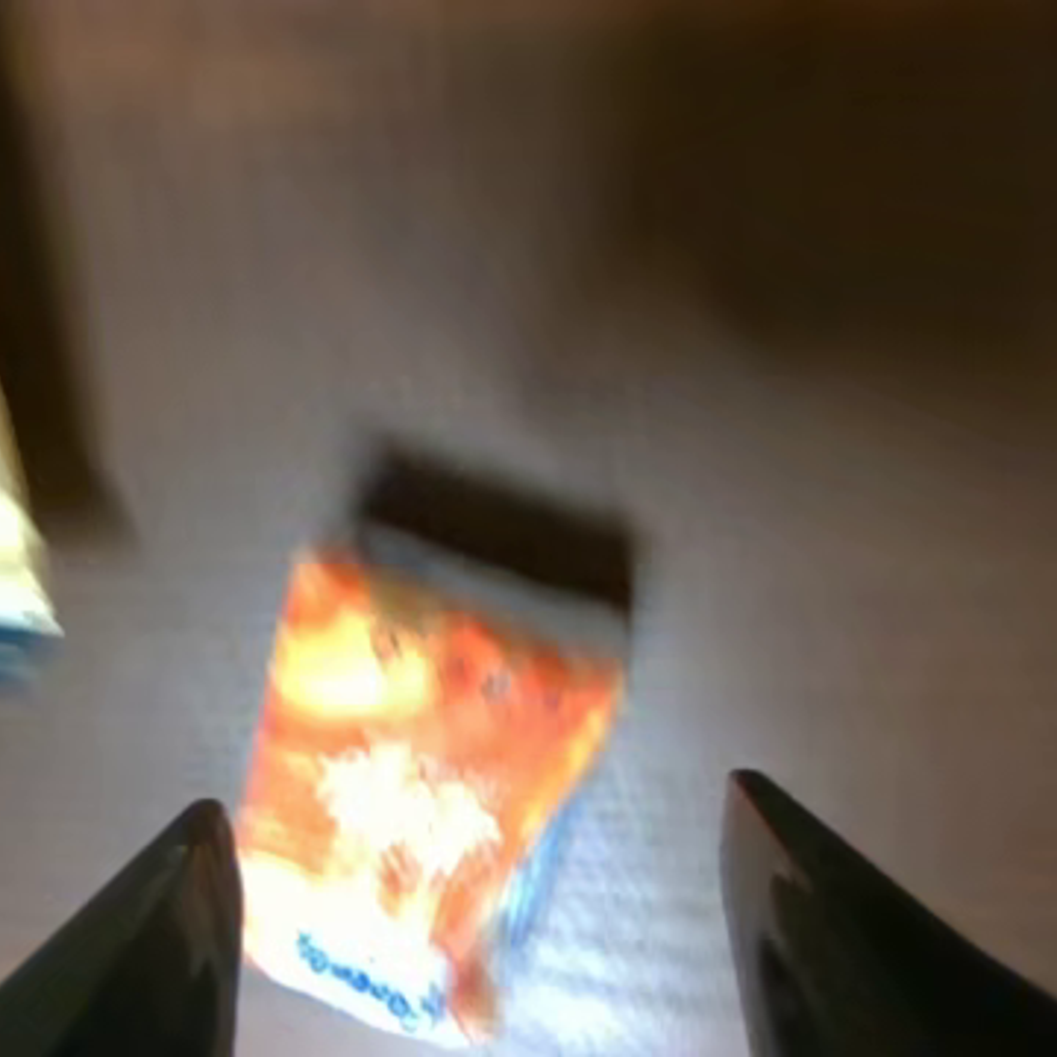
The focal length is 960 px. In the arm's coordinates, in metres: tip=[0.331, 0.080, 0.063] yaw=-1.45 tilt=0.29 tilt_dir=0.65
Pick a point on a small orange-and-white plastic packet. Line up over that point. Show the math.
Small orange-and-white plastic packet: at (441, 714)
Where the gripper would land: (502, 713)
Gap right in the image ≈ -0.009 m
Gap up in the image ≈ -0.001 m
Image right, in the arm's axes = (cos(yaw), sin(yaw)) = (cos(-1.45), sin(-1.45)) = (0.121, -0.993)
Image up, in the arm's axes = (-sin(yaw), cos(yaw)) = (0.993, 0.121)
Move = gap right × image right + gap up × image up = -0.009 × (0.121, -0.993) + (-0.001) × (0.993, 0.121) = (-0.002, 0.009) m
Goal = tip + move = (0.331, 0.080) + (-0.002, 0.009) = (0.329, 0.089) m
Length of the move = √((-0.002)² + 0.009²) = 0.009 m
Lined up before the move (within 0.02 m)? 0.009 < 0.02, so yes
